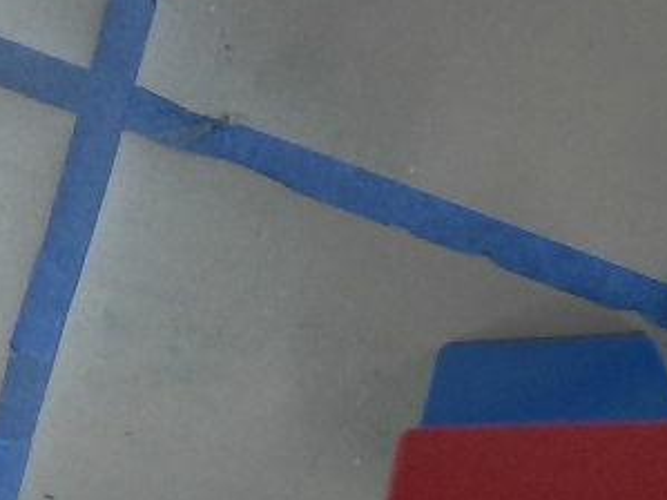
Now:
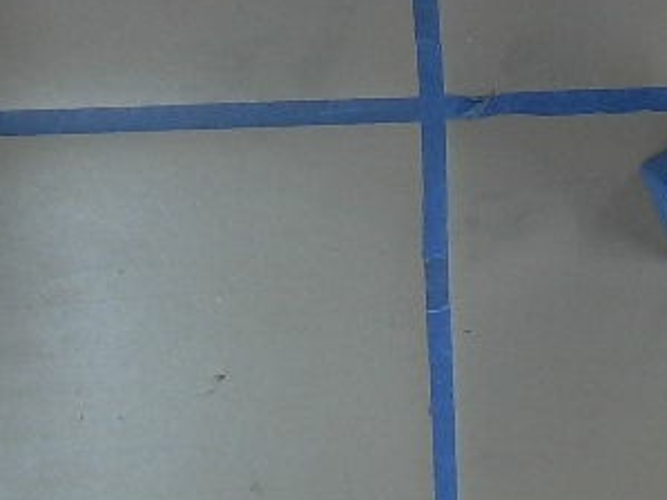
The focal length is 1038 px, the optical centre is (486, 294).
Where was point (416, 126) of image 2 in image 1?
[68, 118]
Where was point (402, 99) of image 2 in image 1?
[57, 62]
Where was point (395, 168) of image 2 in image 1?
[7, 177]
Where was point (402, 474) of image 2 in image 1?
out of view
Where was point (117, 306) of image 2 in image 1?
out of view
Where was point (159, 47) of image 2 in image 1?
out of view
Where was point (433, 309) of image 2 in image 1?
[1, 436]
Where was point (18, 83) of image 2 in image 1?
out of view
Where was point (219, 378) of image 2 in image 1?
out of view
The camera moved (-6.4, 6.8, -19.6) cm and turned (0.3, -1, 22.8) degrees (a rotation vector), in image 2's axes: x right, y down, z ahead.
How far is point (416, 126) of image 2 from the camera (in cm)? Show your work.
Match in image 1: (68, 118)
Lens distortion: small
With the camera's turn undone = (68, 118) rotated by (-0.3, 1, -22.8) degrees = (55, 295)
Parallax in x = 55 - 416 = -361 px
Pixels from centre = 55 - 486 = -431 px
Depth = (focal length × move right - pixels from centre × move ahead) / parallax = (1038 × (-6.4) - (-431) × (-19.6)) / (-361) = (-6643.2 - 8447.6) / (-361) = -15090.8 / (-361) = 41.8 cm
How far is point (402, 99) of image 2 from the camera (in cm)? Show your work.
Match in image 1: (57, 62)
Lens distortion: small
With the camera's turn undone = (57, 62) rotated by (-0.3, 1, -22.8) degrees = (23, 248)
Parallax in x = 23 - 402 = -379 px
Pixels from centre = 23 - 486 = -463 px
Depth = (focal length × move right - pixels from centre × move ahead) / parallax = (1038 × (-6.4) - (-463) × (-19.6)) / (-379) = (-6643.2 - 9074.8) / (-379) = -15718 / (-379) = 41.5 cm
